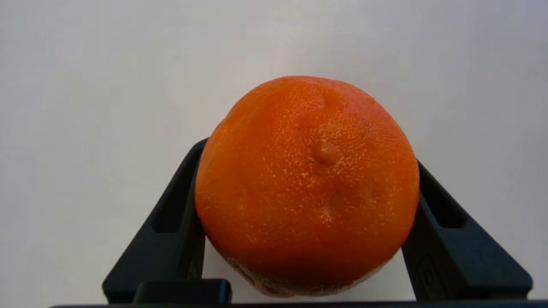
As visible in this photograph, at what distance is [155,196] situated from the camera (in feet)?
0.46

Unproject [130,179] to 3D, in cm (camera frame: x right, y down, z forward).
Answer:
(-7.6, 1.1, 14.1)

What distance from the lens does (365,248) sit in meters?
0.06

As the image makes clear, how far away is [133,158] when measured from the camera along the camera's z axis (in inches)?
5.61

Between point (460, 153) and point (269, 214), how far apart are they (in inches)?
6.10

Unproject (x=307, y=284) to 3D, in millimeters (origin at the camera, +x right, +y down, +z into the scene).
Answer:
(7, 31, 67)

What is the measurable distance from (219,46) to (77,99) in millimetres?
80

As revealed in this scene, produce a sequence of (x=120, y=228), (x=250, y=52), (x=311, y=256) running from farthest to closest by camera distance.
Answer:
(x=250, y=52) → (x=120, y=228) → (x=311, y=256)

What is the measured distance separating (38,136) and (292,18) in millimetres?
152

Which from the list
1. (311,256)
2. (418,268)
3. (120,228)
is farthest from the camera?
(120,228)

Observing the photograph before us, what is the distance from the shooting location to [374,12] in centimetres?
17.5

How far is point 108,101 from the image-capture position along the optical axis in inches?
5.72

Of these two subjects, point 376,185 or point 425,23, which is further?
point 425,23

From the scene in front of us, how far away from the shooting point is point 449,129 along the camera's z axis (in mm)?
170

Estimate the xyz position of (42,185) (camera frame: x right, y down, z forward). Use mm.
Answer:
(-116, 14, 135)

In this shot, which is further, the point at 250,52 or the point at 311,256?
the point at 250,52

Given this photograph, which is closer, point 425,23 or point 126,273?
point 126,273

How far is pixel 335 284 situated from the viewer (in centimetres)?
6.8

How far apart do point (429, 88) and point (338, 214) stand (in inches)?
5.78

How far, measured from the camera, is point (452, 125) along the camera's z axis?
0.17 m

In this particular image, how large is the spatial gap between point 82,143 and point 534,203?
10.36 inches

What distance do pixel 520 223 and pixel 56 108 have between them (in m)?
0.27

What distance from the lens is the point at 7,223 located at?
131 millimetres
